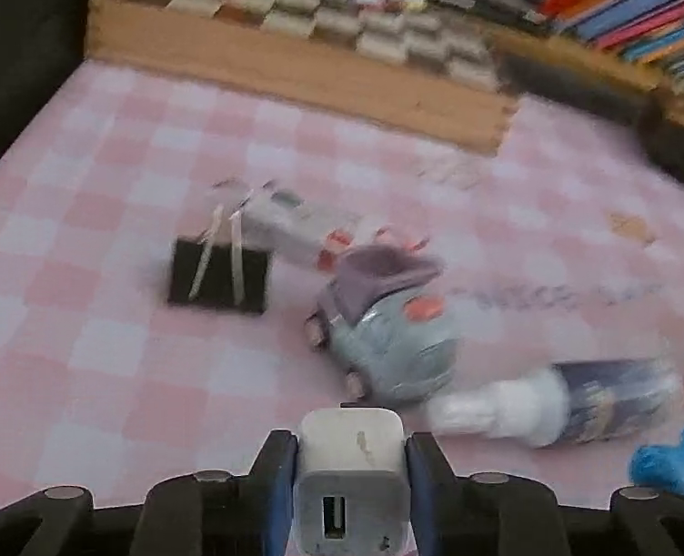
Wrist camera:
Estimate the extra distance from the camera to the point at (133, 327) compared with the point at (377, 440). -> 13.3 cm
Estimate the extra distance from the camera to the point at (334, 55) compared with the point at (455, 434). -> 15.0 cm
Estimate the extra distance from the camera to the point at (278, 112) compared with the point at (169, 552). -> 34.6 cm
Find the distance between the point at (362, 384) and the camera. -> 26.0 cm
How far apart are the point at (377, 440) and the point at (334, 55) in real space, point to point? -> 33.3 cm
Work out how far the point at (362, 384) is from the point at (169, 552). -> 18.5 cm
